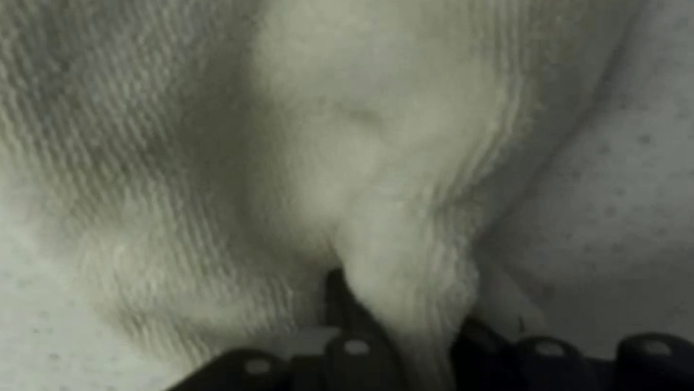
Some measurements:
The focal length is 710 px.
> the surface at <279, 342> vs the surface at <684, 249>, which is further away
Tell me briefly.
Looks like the surface at <684, 249>.
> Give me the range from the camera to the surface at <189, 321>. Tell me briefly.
Estimated at 155 mm.
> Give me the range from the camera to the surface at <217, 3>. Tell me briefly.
I'd estimate 137 mm.
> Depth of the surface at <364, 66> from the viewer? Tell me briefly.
It's about 143 mm away.
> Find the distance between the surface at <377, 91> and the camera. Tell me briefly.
Around 145 mm.
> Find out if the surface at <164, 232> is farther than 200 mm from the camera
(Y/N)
N
